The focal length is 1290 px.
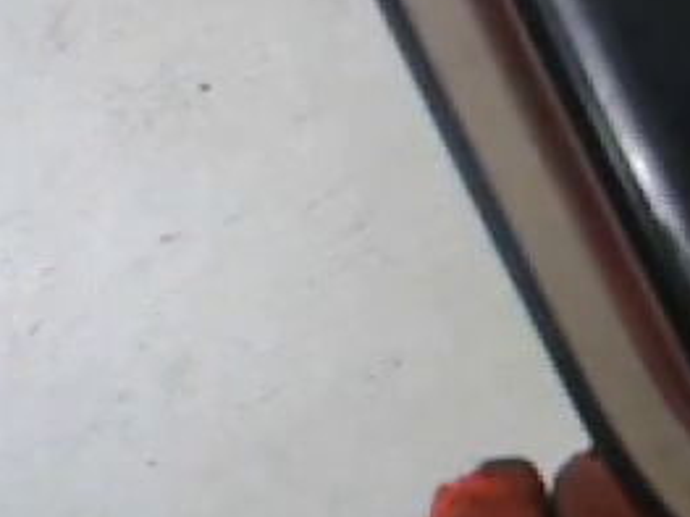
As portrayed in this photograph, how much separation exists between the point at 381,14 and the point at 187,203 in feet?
0.134

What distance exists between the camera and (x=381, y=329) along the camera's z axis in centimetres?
19.3

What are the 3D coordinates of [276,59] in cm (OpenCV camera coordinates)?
(-1.0, -2.8, 18.6)

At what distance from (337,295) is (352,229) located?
0.41 inches

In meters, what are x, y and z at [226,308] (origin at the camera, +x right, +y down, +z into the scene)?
(-0.017, 0.007, 0.198)

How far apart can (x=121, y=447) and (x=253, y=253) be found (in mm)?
39

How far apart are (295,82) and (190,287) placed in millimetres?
35

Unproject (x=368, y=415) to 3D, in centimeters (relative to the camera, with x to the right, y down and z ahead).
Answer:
(0.4, 2.4, 19.7)

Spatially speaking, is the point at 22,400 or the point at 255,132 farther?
the point at 22,400

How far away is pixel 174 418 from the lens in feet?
0.672

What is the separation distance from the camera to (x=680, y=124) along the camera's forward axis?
0.565 ft

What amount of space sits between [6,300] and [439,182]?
6.9cm

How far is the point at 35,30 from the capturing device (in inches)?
7.61

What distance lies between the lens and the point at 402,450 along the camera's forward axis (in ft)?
0.648

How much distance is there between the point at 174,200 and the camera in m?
0.195

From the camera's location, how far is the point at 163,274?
0.199 m

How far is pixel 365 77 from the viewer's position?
184mm

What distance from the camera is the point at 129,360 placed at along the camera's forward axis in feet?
0.669
